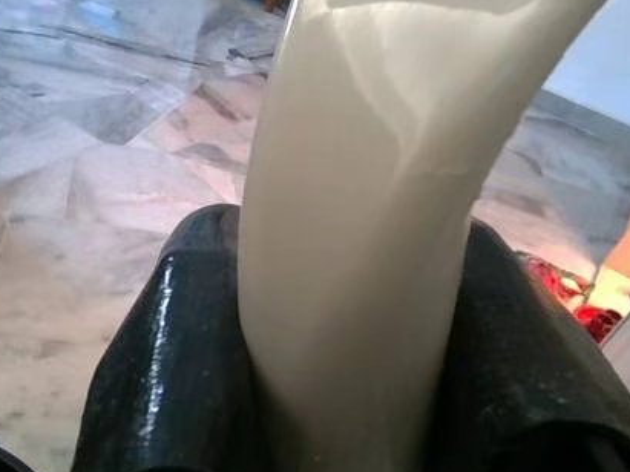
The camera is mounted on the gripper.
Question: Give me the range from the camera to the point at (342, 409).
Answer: 6.2 cm

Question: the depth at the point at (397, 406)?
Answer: 6.3 cm

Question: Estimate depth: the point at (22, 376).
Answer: 89.5 cm

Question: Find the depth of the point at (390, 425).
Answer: 6.4 cm

